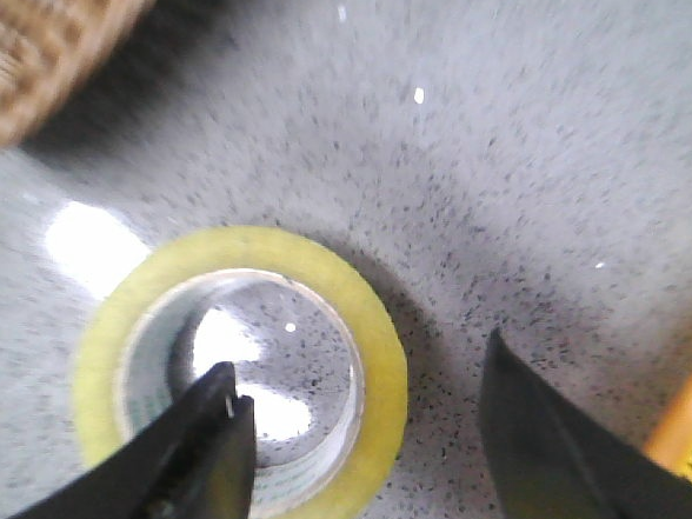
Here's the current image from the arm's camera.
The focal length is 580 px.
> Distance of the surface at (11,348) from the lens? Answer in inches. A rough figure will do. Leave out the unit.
9
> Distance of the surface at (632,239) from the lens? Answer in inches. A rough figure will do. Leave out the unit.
10
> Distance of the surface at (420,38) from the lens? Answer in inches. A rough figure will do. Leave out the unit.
10
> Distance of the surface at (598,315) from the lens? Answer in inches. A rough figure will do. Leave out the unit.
10
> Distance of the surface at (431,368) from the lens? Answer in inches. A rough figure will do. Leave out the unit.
10
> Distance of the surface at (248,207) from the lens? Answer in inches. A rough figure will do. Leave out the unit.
10
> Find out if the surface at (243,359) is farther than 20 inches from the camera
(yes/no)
no
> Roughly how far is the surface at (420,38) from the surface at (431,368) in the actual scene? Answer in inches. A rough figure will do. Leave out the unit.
6
